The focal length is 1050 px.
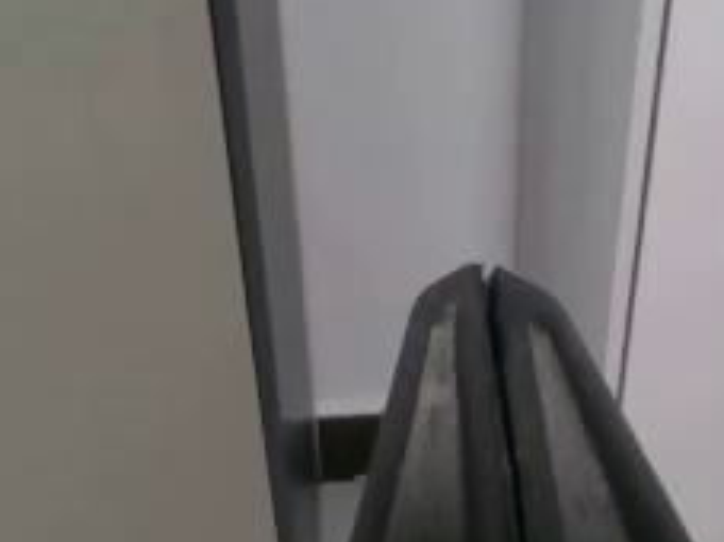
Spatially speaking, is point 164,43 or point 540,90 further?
point 540,90

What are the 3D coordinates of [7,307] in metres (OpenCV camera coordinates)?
(-0.180, 0.019, 0.541)

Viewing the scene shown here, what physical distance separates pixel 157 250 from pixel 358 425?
0.446m

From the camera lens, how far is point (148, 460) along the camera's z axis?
59.7cm

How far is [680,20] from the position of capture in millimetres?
486

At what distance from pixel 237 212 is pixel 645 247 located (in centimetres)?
21.3

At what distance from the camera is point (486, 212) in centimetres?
84.3

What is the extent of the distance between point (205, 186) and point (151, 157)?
2.9 centimetres

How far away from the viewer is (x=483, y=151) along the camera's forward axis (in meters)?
0.818

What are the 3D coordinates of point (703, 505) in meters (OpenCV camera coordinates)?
(0.218, 0.149, 0.646)

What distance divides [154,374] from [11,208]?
117 millimetres

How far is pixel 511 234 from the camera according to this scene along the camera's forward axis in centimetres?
85.3

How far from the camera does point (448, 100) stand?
0.796 meters

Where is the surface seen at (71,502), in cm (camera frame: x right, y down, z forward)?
(-16.9, 13.6, 61.0)

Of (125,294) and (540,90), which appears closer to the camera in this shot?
(125,294)

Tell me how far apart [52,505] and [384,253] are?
0.354 metres

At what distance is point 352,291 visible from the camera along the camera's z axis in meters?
0.878

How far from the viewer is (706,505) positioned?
64.7cm

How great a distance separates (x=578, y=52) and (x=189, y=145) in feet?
0.795

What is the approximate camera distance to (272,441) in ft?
1.960
